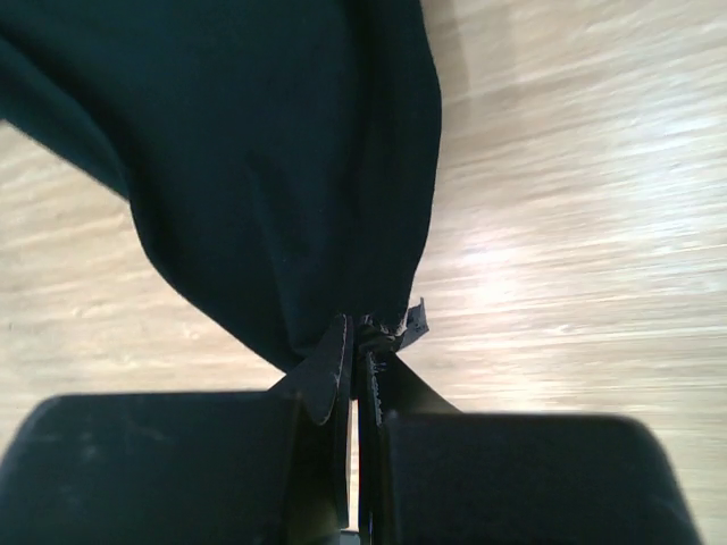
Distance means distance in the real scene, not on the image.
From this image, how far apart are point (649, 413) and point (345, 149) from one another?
214mm

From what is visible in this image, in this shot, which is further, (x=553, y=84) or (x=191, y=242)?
(x=191, y=242)

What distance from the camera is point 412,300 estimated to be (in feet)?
0.825

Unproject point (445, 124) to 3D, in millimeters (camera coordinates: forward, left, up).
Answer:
(207, -38, 69)

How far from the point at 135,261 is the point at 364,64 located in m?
0.205

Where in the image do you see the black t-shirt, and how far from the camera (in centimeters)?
(273, 170), 24.9 centimeters

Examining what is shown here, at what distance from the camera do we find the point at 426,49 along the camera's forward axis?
7.56 inches

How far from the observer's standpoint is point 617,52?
176mm

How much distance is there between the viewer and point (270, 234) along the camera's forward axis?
10.43 inches

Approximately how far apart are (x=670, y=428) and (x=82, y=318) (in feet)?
1.331

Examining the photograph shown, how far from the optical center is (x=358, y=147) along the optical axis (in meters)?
0.231

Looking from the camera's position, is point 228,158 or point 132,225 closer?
point 228,158

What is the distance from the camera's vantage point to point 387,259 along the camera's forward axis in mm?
240

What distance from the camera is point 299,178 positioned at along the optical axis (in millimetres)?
246

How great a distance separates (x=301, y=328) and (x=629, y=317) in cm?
17.9

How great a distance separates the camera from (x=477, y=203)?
8.57 inches

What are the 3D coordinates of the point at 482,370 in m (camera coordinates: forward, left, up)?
(0.256, -0.067, -0.057)

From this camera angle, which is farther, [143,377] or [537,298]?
[143,377]
